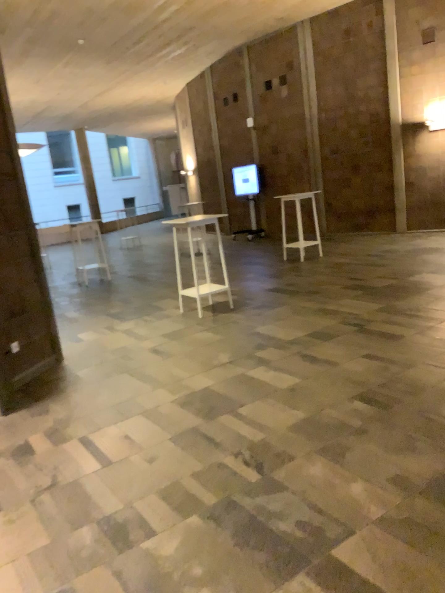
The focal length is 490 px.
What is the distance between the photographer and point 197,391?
12.5ft

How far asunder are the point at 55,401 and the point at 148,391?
2.49 feet

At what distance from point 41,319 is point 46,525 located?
8.70 ft

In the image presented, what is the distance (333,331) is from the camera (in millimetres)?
4734

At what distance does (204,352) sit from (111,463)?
6.23 ft

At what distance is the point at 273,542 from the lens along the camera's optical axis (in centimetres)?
211

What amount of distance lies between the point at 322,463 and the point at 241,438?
0.57 metres

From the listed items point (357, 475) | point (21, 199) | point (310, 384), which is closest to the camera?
point (357, 475)

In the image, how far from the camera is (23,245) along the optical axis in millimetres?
4664

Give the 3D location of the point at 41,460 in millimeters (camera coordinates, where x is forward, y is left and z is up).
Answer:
(3066, 1114, -1060)

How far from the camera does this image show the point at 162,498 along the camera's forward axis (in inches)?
99.3

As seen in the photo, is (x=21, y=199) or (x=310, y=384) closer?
(x=310, y=384)

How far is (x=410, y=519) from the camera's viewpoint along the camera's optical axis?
84.5 inches

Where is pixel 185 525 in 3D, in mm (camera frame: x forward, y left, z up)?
(2287, 167, -1091)

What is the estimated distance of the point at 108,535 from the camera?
230 centimetres

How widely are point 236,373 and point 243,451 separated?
125 centimetres

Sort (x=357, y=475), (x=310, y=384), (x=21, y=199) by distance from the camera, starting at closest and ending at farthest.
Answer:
(x=357, y=475), (x=310, y=384), (x=21, y=199)

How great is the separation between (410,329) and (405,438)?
191cm

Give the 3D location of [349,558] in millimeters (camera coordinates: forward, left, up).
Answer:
(1976, -513, -1072)

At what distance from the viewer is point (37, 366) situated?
14.8ft

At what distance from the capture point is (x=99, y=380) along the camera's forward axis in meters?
4.32
